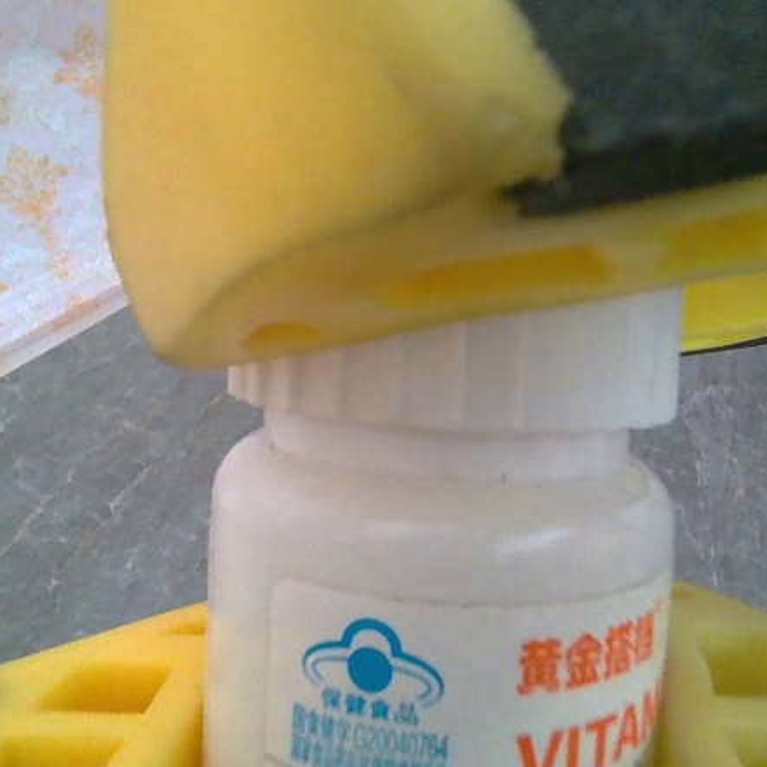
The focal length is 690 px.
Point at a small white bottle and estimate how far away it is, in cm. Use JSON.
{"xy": [434, 576], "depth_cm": 5.4}
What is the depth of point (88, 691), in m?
0.07
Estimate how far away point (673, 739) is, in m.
0.06
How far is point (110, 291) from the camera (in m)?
0.56
